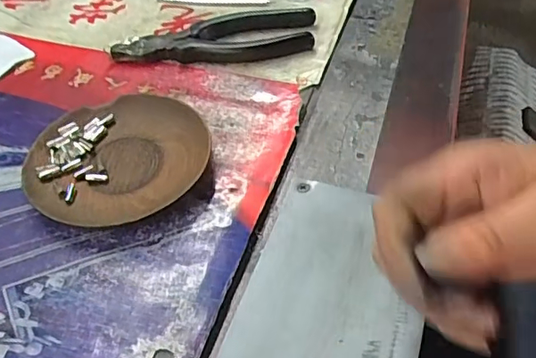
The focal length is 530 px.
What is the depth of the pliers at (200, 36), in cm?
43.9
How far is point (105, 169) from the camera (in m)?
0.34
